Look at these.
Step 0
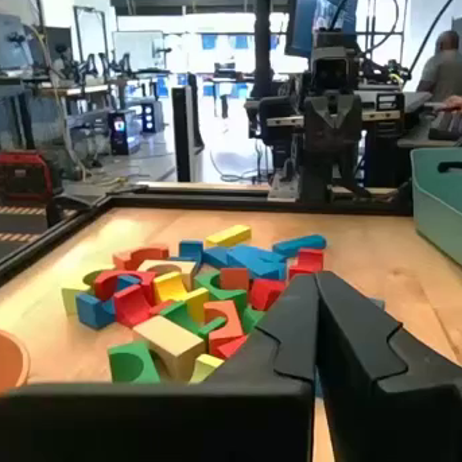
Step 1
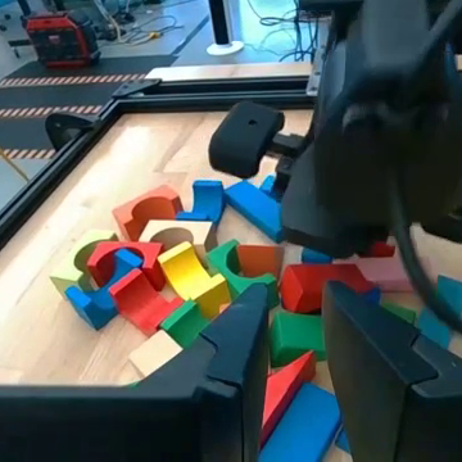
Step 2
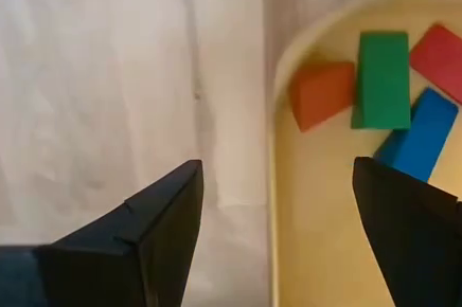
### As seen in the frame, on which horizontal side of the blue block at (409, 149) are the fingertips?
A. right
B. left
B.

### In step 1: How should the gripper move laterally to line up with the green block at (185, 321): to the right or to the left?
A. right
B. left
B.

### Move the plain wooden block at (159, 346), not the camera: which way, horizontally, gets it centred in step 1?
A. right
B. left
A.

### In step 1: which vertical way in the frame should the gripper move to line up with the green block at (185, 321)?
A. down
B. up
A.

